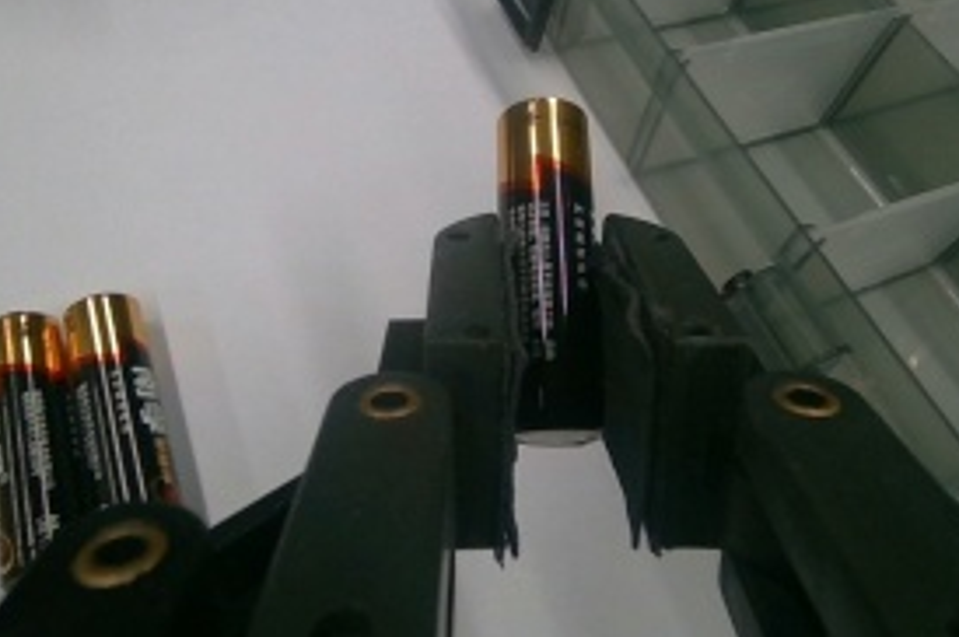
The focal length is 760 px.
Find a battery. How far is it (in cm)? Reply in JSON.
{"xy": [544, 194], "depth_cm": 9.3}
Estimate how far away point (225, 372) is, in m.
0.158
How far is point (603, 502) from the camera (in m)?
0.152
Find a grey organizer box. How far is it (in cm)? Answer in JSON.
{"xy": [880, 12], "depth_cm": 17.9}
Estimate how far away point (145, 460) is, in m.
0.134
